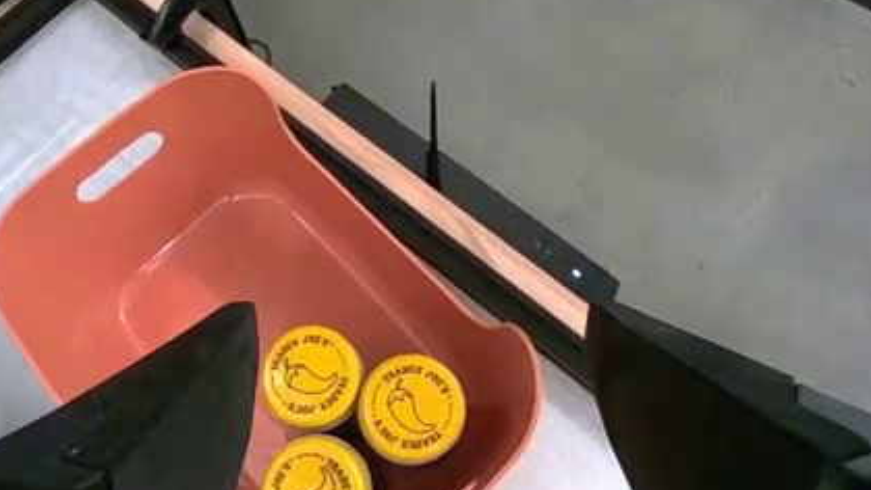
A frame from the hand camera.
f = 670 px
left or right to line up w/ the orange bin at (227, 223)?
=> left
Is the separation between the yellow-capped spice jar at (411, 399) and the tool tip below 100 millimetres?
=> No.
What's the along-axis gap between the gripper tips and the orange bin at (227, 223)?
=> The orange bin at (227, 223) is 13.8 inches ahead.
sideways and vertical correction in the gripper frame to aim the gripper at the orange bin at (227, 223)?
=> It's 4.3 inches left and 4.7 inches down in the gripper's frame.
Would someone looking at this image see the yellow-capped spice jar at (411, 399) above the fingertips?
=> No.
